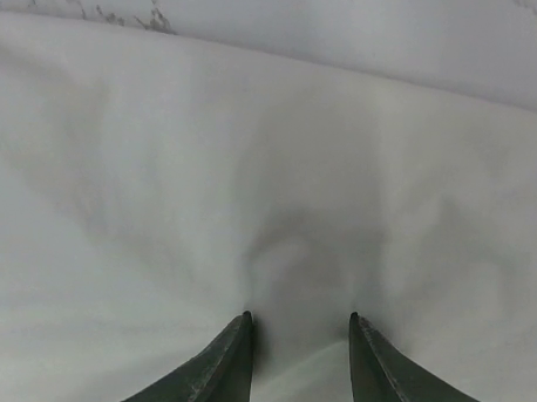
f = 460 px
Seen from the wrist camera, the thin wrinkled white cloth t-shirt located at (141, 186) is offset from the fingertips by 0.049m to the left.
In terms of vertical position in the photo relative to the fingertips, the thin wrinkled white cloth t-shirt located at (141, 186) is further up.
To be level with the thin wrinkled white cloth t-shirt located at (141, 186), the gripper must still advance 0.028m.
